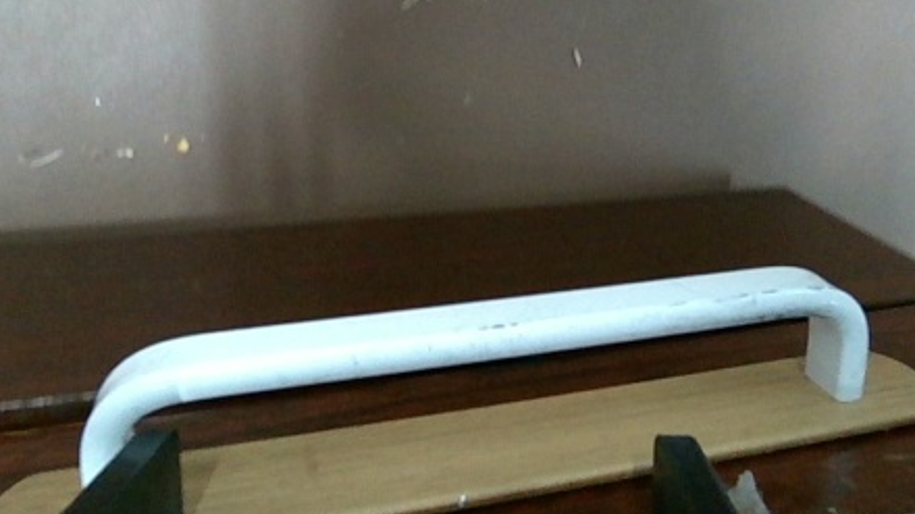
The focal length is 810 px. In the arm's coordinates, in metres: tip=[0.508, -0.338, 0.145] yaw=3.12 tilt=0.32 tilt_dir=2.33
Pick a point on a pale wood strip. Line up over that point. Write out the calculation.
Pale wood strip: pixel (502, 452)
Where the gripper would land: (417, 455)
Offset right in the image: about 0.018 m
Offset up in the image: about -0.002 m
Image right, in the arm's axes = (cos(yaw), sin(yaw)) = (cos(3.12), sin(3.12)) = (-1.000, 0.022)
Image up, in the arm's axes = (-sin(yaw), cos(yaw)) = (-0.022, -1.000)
Move = offset right * image right + offset up * image up = 0.018 * (-1.000, 0.022) + (-0.002) * (-0.022, -1.000) = (-0.018, 0.002) m
Target = tip + move = (0.508, -0.338) + (-0.018, 0.002) = (0.490, -0.336) m
Length of the move = sqrt((-0.018)^2 + 0.002^2) = 0.018 m
Lined up to begin with (within 0.02 m)? 0.018 < 0.02, so yes
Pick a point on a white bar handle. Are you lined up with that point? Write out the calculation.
White bar handle: pixel (485, 340)
Where the gripper would land: (417, 455)
Offset right in the image: about 0.014 m
Offset up in the image: about 0.024 m
Image right, in the arm's axes = (cos(yaw), sin(yaw)) = (cos(3.12), sin(3.12)) = (-1.000, 0.022)
Image up, in the arm's axes = (-sin(yaw), cos(yaw)) = (-0.022, -1.000)
Move = offset right * image right + offset up * image up = 0.014 * (-1.000, 0.022) + 0.024 * (-0.022, -1.000) = (-0.015, -0.024) m
Target = tip + move = (0.508, -0.338) + (-0.015, -0.024) = (0.493, -0.362) m
Length of the move = sqrt((-0.015)^2 + (-0.024)^2) = 0.028 m
Lined up (within 0.02 m)? 0.028 >= 0.02, so no
